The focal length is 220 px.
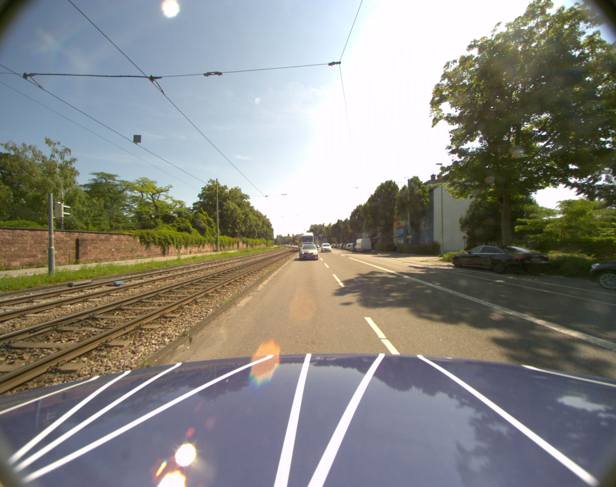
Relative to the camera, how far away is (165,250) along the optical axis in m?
21.4

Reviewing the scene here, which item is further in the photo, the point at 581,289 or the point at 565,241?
the point at 565,241

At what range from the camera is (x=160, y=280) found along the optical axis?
10383mm

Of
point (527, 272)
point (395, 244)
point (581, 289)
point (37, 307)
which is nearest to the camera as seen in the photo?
point (37, 307)

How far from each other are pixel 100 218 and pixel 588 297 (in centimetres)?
8798

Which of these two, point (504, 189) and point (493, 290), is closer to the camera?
point (493, 290)

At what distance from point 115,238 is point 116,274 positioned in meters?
8.39

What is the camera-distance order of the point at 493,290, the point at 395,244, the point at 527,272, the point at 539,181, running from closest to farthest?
the point at 493,290, the point at 527,272, the point at 539,181, the point at 395,244

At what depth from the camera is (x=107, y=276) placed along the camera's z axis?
31.0ft

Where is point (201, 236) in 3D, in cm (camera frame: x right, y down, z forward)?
(-1454, -126, 2925)

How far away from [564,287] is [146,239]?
86.1 feet

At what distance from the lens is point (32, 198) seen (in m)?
23.4

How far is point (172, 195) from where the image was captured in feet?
131

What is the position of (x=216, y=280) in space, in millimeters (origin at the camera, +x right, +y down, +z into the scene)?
(-4406, 1663, 10278)

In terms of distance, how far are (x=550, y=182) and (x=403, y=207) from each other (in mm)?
18442

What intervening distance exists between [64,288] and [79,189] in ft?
88.3

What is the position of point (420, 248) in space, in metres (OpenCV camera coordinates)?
(15.71, 0.43, 30.55)

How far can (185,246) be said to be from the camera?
25.4 m

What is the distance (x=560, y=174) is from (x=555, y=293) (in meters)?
10.7

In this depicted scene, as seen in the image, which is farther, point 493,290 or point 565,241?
point 565,241

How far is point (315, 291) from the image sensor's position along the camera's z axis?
7.34 m

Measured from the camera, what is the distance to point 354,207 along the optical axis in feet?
211

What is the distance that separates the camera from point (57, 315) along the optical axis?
5.22 m
